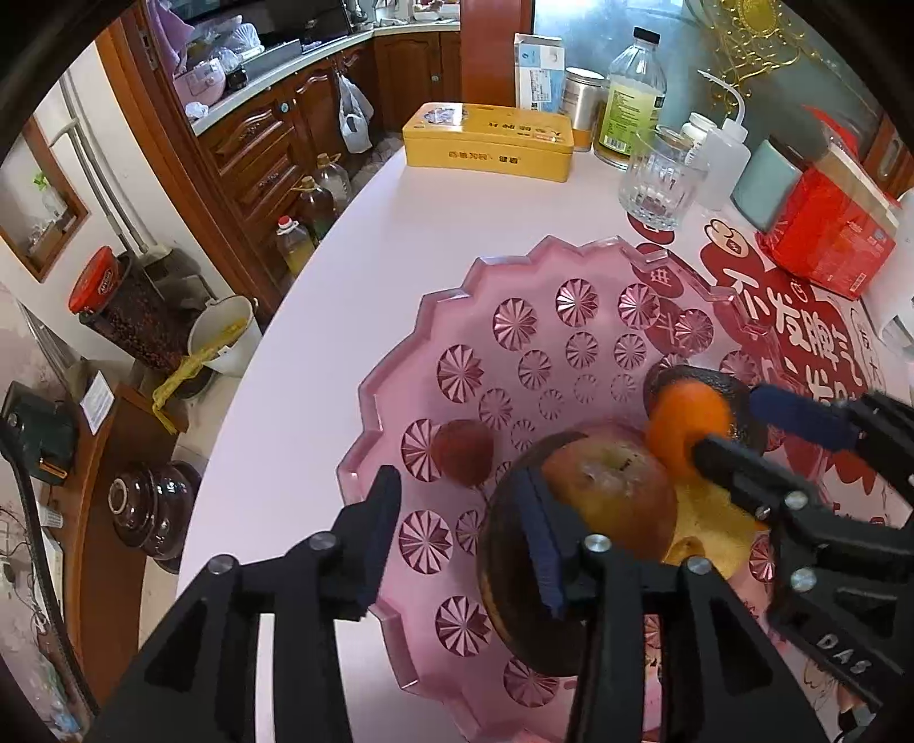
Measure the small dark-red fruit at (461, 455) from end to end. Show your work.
True span: about 3.3 cm
Edges: (458, 484), (465, 419)
Span in pixels = sqrt((465 - 458)^2 + (484 - 419)^2) = 65 px
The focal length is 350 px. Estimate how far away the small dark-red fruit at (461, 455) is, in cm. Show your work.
Distance = focal length * true span / span in pixels = 350 * 3.3 / 65 = 17.8 cm
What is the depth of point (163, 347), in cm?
81.0
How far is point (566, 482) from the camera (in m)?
0.11
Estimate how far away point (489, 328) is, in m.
0.18
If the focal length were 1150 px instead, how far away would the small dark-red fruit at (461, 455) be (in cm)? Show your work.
Distance = focal length * true span / span in pixels = 1150 * 3.3 / 65 = 58.4 cm
